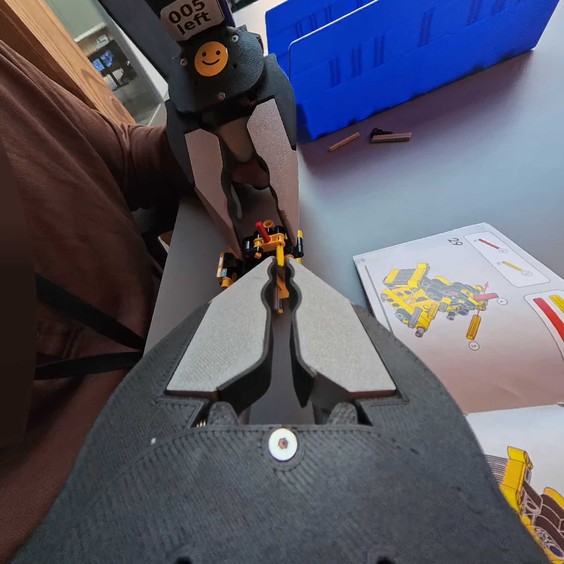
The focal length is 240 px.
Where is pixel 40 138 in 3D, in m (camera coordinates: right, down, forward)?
(-0.224, -0.133, 0.219)

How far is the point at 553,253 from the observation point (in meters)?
0.153

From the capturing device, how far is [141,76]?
11.470 feet

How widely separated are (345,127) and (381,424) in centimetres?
35.0

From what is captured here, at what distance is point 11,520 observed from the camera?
0.161 m

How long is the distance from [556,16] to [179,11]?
452 mm

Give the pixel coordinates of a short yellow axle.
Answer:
(279, 253)

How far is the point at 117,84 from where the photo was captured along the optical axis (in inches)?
153.40

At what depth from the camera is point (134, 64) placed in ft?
11.214

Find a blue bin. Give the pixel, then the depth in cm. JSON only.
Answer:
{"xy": [412, 61], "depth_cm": 25.7}

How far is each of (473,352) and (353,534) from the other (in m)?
0.124

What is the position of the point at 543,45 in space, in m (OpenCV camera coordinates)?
(0.296, -0.267, 0.268)

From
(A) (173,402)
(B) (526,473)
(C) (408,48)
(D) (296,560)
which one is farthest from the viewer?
(C) (408,48)

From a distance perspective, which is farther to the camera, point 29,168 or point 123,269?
point 123,269

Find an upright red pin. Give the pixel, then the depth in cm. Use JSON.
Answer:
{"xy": [261, 230], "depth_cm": 16.3}

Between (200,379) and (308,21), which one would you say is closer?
(200,379)

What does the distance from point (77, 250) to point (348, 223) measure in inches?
10.26

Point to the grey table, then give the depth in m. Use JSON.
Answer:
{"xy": [427, 189], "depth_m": 0.214}

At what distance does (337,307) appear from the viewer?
95mm

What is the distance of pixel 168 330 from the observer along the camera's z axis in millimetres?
223

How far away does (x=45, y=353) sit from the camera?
0.198 meters
